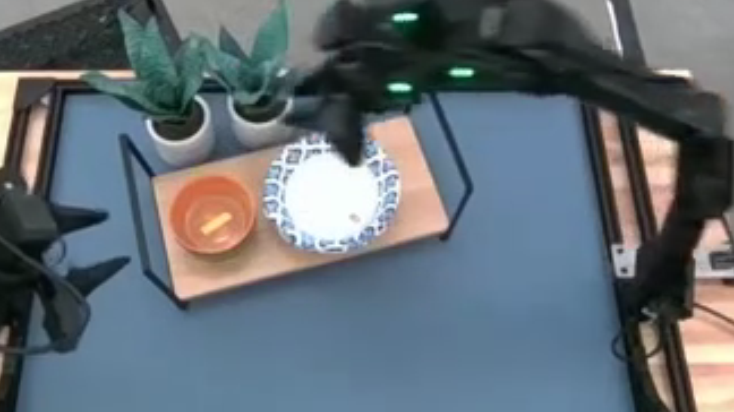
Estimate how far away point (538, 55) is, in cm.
58.3
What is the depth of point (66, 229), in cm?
71.5
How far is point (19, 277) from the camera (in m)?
0.62
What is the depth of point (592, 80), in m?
0.61
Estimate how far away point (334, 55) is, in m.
0.63
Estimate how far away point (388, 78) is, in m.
0.66
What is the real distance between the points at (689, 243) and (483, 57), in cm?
39.8
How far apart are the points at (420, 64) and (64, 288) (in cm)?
37.3
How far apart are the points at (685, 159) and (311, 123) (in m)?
0.35
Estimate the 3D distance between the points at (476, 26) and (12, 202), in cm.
41.2
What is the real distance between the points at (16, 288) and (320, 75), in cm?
35.2
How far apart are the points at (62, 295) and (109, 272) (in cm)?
6.7
